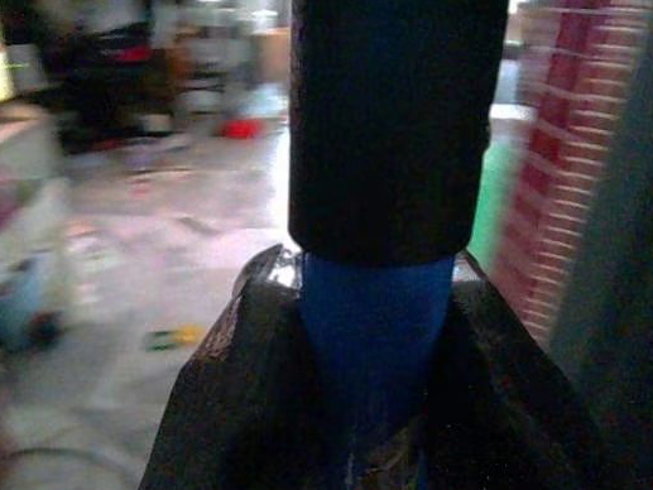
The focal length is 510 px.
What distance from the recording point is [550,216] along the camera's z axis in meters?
0.716

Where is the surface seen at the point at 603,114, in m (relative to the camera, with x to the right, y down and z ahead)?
(0.325, -0.154, 0.616)

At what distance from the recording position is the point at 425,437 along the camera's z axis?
0.252 feet

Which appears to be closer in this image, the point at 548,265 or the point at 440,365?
the point at 440,365

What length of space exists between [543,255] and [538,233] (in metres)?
0.035

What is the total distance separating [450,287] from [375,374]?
1.5cm

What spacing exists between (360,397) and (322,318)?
0.042 feet

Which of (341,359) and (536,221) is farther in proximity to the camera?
(536,221)

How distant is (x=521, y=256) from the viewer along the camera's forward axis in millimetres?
789

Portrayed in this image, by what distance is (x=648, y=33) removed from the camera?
0.553 m

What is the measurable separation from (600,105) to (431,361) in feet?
2.154

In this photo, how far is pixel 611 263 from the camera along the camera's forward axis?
25.93 inches

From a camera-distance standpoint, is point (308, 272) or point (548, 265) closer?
point (308, 272)

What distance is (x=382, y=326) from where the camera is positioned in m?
0.064

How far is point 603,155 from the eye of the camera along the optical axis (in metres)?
0.616

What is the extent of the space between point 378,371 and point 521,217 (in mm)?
774

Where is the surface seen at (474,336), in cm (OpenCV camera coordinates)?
(1.9, 1.2, 6.7)

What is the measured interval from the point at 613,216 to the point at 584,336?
180 millimetres

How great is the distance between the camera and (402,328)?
0.065m

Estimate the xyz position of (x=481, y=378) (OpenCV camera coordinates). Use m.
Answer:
(0.019, 0.016, 0.064)

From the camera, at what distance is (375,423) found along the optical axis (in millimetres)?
73
